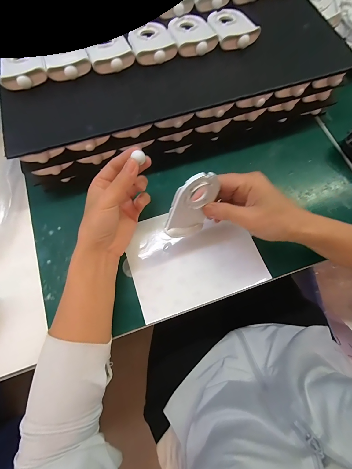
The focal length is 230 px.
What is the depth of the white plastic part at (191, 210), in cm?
25.6
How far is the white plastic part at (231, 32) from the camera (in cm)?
33.0
